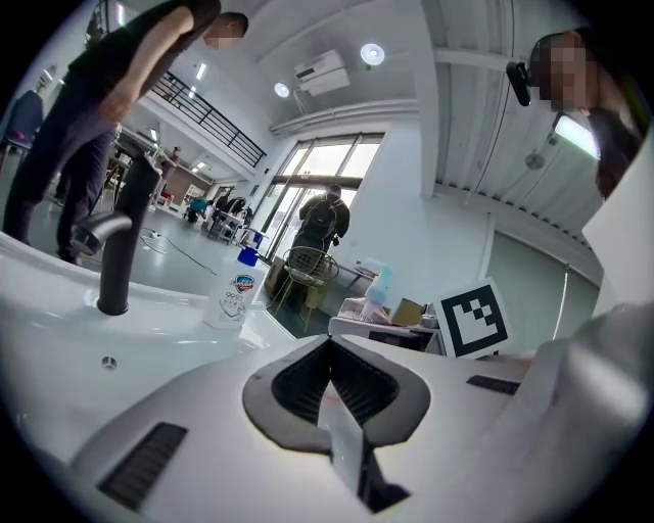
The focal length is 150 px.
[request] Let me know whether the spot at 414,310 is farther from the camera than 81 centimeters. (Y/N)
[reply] Y
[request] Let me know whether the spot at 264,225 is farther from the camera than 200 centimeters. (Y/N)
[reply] Y
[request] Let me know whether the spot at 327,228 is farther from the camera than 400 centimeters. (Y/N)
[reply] N
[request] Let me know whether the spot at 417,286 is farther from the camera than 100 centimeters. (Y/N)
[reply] Y
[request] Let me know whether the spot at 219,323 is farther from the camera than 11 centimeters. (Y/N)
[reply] Y
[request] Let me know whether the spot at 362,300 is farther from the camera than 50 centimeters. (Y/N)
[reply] N
